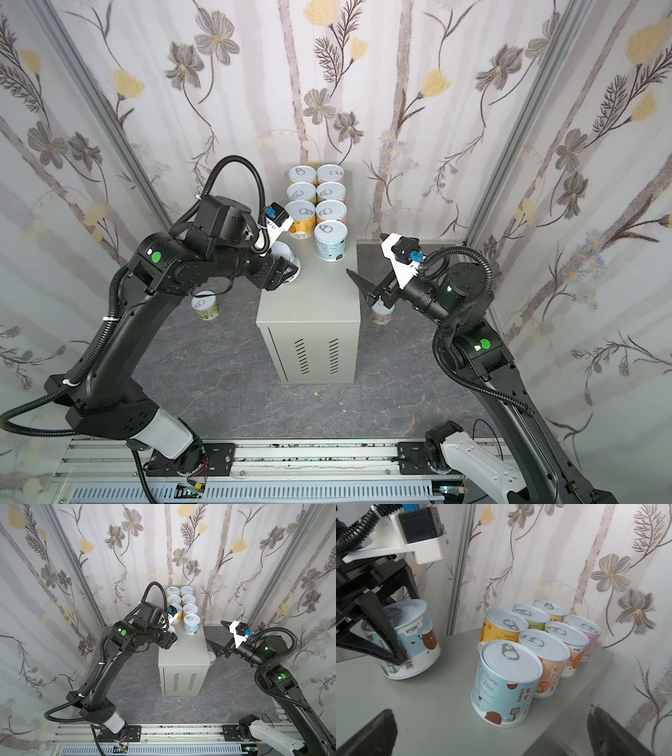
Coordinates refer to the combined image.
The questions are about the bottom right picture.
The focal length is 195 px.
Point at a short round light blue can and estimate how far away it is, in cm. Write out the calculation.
Location: (421, 641)
Edges: (394, 603), (415, 675)
Apparent span = √((415 - 394)² + (675 - 603)²) = 75 px
True span ≈ 8.9 cm
Depth = focal length × true span / apparent span = 195 × 8.9 / 75 = 23.1 cm
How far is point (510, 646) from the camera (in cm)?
25.7
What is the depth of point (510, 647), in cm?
25.7
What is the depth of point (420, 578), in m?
0.838
